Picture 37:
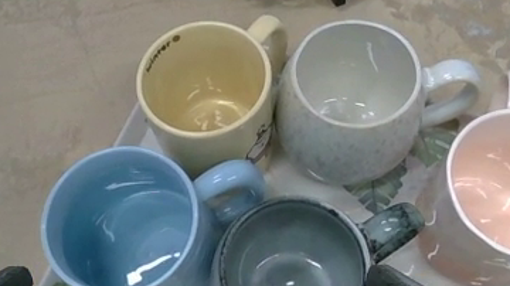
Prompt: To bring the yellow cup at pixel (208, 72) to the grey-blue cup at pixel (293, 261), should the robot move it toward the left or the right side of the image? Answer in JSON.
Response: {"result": "right"}

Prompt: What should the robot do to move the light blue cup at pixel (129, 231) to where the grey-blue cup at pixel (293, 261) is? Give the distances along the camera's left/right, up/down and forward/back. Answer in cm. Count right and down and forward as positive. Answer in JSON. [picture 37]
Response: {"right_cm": 11.1, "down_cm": 1.8, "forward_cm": -2.1}

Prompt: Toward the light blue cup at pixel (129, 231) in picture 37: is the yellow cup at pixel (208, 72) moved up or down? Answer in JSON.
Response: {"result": "down"}

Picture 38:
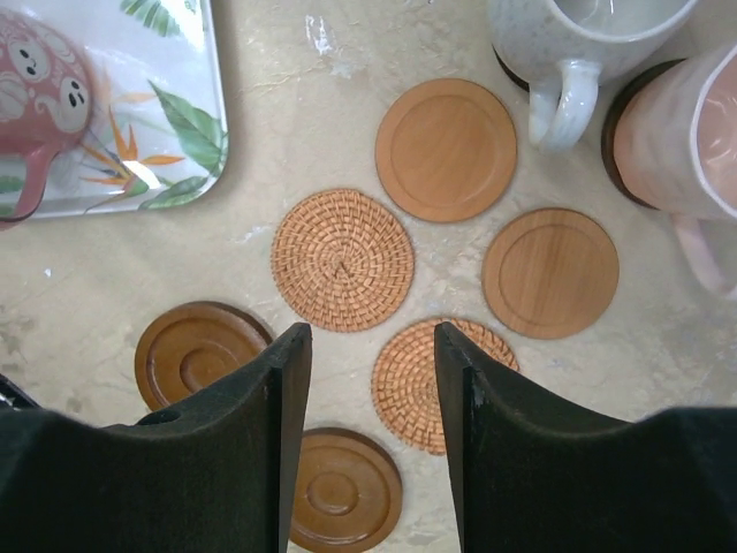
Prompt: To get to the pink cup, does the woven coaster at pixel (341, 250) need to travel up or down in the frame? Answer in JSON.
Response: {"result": "up"}

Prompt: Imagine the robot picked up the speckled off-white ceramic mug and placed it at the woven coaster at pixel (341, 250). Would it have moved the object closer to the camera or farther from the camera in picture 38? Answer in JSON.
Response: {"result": "farther"}

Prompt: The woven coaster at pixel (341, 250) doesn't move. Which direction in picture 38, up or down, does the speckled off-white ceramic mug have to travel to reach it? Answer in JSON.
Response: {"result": "down"}

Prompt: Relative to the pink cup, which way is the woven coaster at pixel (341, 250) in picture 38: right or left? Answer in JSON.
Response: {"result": "right"}

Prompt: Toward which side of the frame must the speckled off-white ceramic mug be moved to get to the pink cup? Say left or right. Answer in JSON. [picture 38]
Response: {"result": "left"}

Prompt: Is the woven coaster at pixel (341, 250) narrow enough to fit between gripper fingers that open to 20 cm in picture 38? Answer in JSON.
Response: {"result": true}

